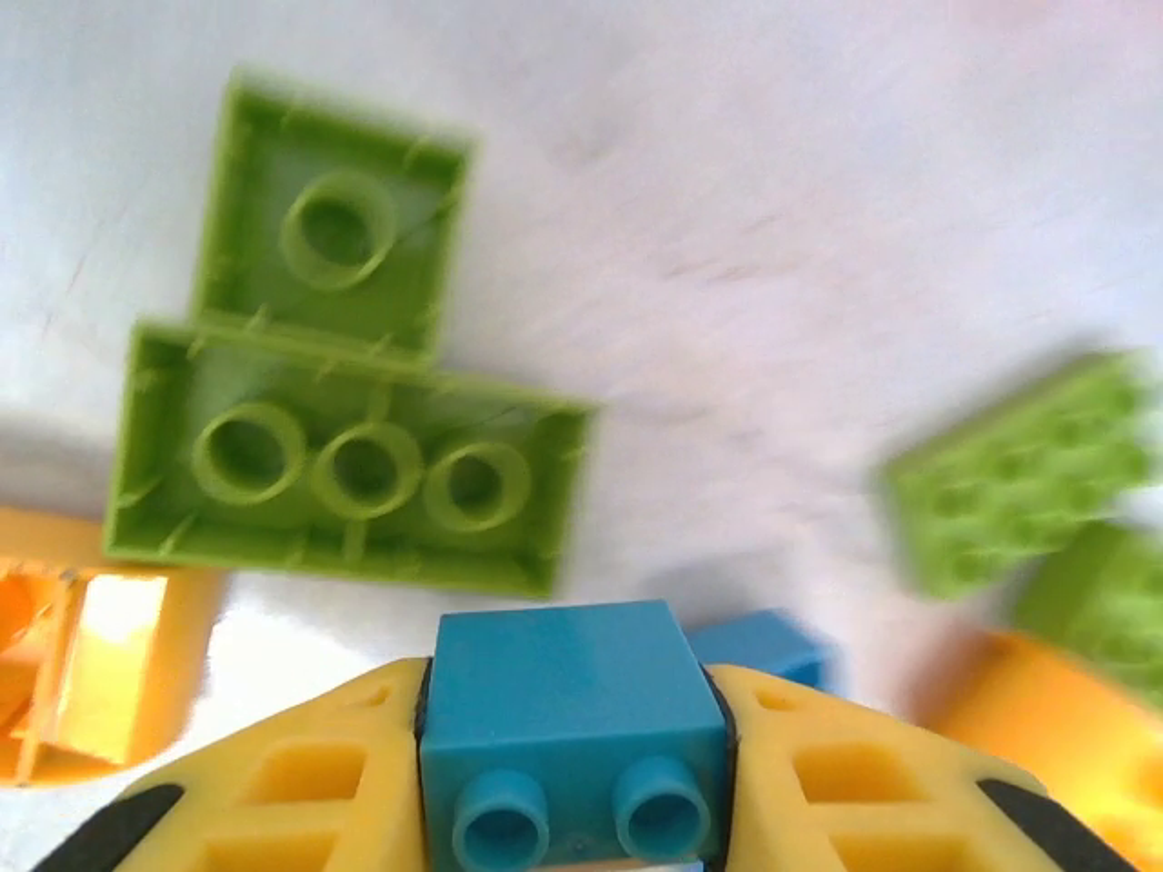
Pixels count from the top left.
Prompt: How long does the green brick at (x=277, y=453) measure from end to end? Report lengths in centimeters.
Response: 6.2 cm

Prompt: What's the green brick at (x=277, y=453)'s width? Report lengths in centimeters.
Response: 3.1 cm

